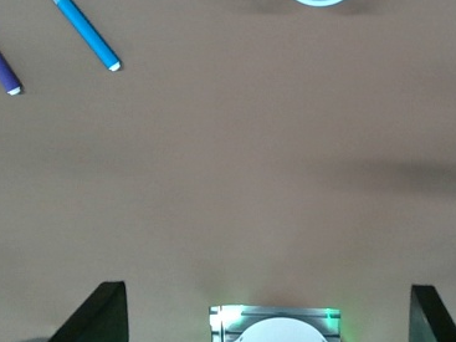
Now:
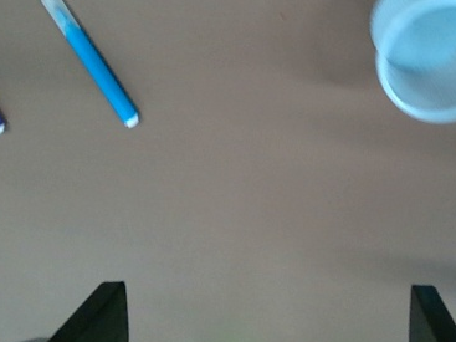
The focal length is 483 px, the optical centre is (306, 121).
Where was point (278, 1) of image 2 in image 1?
out of view
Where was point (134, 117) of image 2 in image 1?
[116, 63]
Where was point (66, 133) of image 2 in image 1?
[67, 87]
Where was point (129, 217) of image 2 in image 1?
[125, 155]
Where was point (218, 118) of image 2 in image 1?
[181, 56]
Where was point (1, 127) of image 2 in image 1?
[18, 89]
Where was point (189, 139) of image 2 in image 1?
[162, 78]
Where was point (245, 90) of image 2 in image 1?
[197, 28]
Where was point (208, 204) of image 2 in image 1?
[185, 134]
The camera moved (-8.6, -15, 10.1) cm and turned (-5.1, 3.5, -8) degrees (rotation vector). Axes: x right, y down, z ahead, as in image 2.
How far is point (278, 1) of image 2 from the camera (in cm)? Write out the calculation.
In image 1: out of view, so can't triangulate
Depth by eye ~ 41.4 cm
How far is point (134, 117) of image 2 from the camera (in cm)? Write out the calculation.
In image 1: (116, 63)
Lens distortion: small
Corrected for the turn = (116, 63) rotated by (5.1, -3.5, 8) degrees = (91, -13)
Parallax in y = -13 - 117 = -130 px
Pixels from centre = -13 - 121 = -134 px
Depth = (focal length * move down - pixels from centre * move ahead) / parallax = (483 * (-15) - (-134) * 10.1) / (-130) = (-7245 - (-1353.4)) / (-130) = -5891.6 / (-130) = 45.3 cm
